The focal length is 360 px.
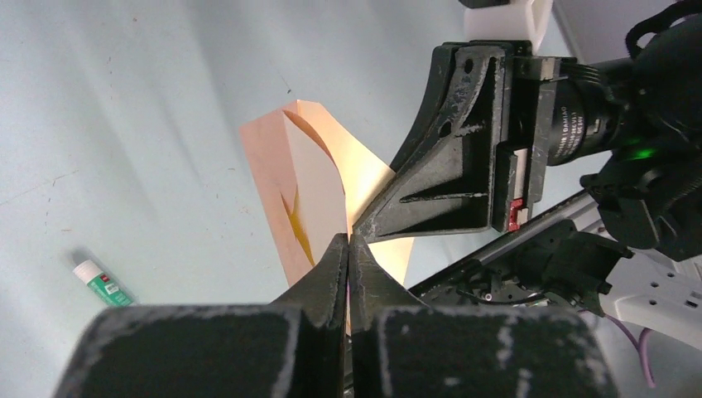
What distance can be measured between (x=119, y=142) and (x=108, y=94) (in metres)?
0.06

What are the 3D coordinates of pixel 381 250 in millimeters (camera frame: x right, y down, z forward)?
(16, 31, 213)

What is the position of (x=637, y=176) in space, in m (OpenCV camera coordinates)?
(0.176, -0.014, 0.219)

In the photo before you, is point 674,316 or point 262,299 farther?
point 262,299

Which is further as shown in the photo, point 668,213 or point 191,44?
point 191,44

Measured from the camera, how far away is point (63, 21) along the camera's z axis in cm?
41.4

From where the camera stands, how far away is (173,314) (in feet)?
0.11

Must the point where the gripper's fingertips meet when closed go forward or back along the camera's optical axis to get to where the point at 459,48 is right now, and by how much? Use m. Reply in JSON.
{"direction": "forward", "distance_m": 0.041}

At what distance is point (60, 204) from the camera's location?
403 millimetres

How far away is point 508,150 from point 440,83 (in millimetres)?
53

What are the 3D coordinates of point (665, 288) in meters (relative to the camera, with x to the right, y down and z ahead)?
(0.304, 0.087, 0.343)

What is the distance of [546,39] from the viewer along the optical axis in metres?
0.56

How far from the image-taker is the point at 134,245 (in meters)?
0.42

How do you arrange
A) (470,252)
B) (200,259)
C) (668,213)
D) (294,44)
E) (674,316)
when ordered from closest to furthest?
(668,213) → (674,316) → (200,259) → (294,44) → (470,252)

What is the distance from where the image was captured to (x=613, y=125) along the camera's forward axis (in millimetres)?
203

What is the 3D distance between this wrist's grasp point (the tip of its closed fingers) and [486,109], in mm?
102

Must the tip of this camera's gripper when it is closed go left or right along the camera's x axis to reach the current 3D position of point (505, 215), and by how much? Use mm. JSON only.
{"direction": "right", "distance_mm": 86}

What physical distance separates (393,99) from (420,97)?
0.132 feet

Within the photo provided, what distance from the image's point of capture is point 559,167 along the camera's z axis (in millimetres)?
552

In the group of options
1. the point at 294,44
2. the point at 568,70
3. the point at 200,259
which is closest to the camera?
the point at 568,70

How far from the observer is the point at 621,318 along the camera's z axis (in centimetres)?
37.0

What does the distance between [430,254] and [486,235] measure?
0.308ft

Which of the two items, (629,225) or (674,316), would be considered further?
(674,316)

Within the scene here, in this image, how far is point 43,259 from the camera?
15.58 inches

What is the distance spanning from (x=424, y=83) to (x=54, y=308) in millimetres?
536

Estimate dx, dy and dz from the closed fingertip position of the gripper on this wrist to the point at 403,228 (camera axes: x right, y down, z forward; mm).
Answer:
(31, -2, 63)

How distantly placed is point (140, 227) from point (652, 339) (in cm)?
78.3
